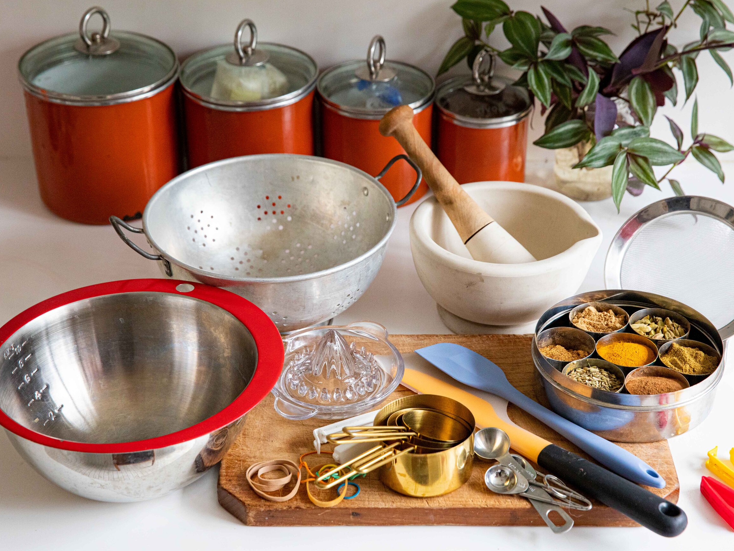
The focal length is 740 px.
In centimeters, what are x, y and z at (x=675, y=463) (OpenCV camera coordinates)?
(32, 19, 76)

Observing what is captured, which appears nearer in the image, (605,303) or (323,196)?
(605,303)

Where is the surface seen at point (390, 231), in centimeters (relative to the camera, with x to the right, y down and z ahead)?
(3, -5, 86)

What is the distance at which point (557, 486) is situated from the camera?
0.69 meters

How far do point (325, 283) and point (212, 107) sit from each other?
42 centimetres

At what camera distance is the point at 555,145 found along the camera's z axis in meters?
1.09

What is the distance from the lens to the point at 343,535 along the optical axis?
0.68 m

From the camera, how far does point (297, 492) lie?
0.70m

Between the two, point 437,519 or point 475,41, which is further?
point 475,41

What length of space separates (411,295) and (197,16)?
1.92 feet

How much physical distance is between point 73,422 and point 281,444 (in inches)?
8.8

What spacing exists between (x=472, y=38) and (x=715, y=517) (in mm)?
791

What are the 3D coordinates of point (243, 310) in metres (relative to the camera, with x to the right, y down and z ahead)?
(-0.13, 0.04, 0.78)

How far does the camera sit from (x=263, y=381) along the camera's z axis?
690 mm

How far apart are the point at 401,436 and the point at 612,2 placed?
2.76ft

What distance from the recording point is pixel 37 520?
690mm

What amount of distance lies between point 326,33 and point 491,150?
34cm

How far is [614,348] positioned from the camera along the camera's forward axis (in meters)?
0.79

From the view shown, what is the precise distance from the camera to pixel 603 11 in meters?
1.19

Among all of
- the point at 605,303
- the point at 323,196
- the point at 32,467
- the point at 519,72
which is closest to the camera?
the point at 32,467

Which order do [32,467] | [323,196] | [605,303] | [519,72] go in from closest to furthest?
[32,467]
[605,303]
[323,196]
[519,72]

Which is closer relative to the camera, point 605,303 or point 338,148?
point 605,303

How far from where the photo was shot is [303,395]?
31.4 inches
